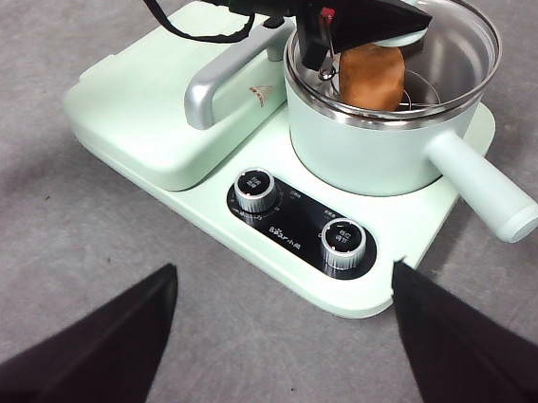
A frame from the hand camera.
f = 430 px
Sideways and up-down adjustment to point the claw at the orange-brown potato?
A. right: 2.7 inches and up: 0.9 inches B. left: 2.7 inches and up: 0.9 inches C. right: 2.7 inches and down: 0.9 inches D. left: 2.7 inches and down: 0.9 inches
A
